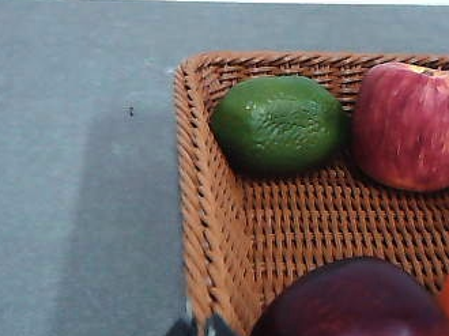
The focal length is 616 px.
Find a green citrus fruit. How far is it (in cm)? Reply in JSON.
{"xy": [279, 122], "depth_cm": 34.5}
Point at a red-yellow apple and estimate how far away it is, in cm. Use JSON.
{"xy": [419, 125], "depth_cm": 32.8}
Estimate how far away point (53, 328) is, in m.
0.28
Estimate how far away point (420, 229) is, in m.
0.34
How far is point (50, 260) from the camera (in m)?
0.32
